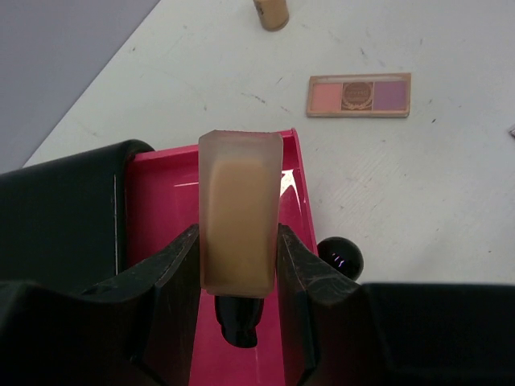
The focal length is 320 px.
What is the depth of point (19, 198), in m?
0.20
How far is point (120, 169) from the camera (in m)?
0.19
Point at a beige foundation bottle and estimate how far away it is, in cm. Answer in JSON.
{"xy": [240, 164], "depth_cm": 11.7}
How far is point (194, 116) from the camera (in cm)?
39.8
